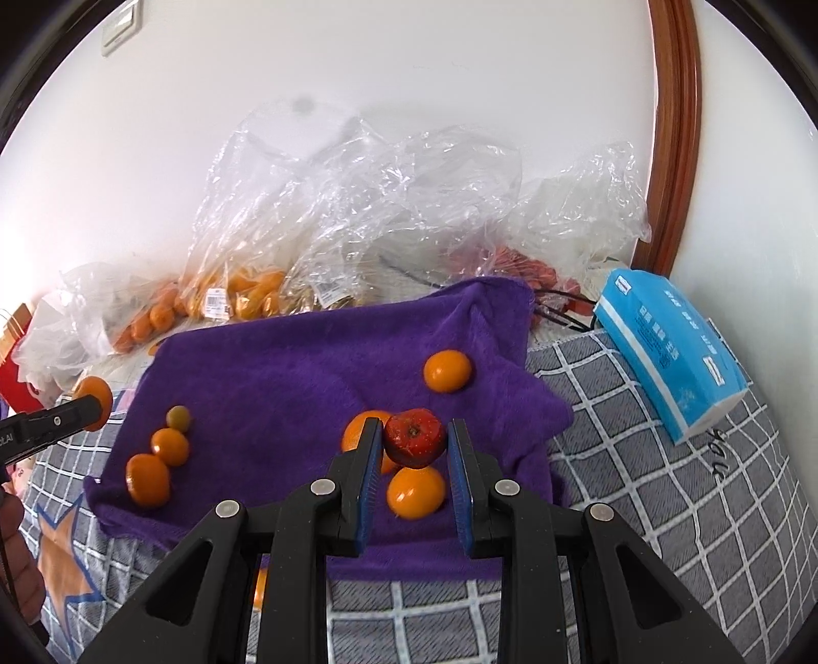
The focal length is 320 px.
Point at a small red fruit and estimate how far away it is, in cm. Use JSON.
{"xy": [413, 434], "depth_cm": 11.0}
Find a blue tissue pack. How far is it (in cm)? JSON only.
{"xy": [640, 319], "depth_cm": 21.2}
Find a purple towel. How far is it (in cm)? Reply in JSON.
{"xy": [271, 393], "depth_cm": 24.9}
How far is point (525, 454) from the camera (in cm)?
16.5
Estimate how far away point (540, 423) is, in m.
0.168
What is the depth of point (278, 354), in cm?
27.9
